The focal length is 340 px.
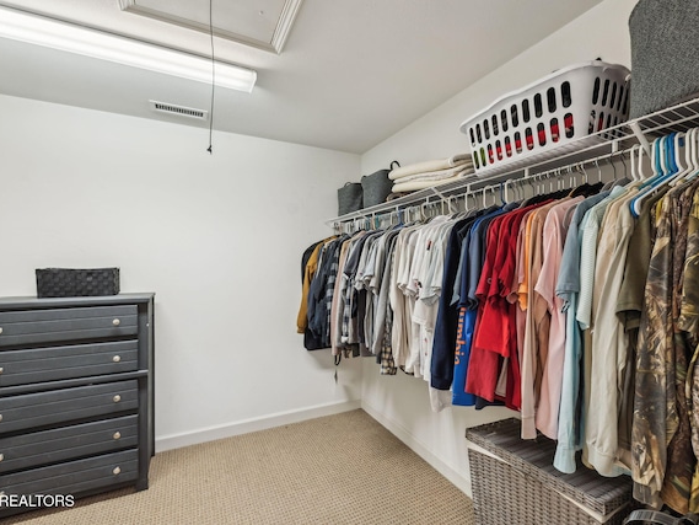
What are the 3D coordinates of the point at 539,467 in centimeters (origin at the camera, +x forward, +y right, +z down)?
(120, 67, 72)

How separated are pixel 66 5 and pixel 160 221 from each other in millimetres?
1336

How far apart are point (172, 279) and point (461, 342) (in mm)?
2123

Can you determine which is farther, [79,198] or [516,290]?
[79,198]

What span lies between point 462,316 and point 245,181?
2.11 metres

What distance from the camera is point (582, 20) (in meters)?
1.42

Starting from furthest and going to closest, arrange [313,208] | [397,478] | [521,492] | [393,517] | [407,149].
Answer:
[313,208], [407,149], [397,478], [393,517], [521,492]

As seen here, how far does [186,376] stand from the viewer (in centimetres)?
256

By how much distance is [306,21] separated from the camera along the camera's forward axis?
4.86 feet

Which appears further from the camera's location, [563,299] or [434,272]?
[434,272]

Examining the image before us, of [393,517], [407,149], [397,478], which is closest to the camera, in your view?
[393,517]

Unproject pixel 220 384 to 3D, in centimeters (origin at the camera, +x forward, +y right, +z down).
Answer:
(266, -99, 93)

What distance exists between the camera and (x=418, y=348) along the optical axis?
159cm

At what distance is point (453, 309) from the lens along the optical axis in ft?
4.50

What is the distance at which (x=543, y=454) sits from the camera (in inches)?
50.7

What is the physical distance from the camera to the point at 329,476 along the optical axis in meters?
2.12

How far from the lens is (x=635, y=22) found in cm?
96

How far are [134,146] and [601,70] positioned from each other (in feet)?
8.80

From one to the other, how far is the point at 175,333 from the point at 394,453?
70.0 inches

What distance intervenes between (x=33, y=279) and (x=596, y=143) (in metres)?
3.03

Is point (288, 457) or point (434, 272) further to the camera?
point (288, 457)

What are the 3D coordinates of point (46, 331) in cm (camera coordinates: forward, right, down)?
(185, -160, 36)

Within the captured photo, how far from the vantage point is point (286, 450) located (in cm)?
244
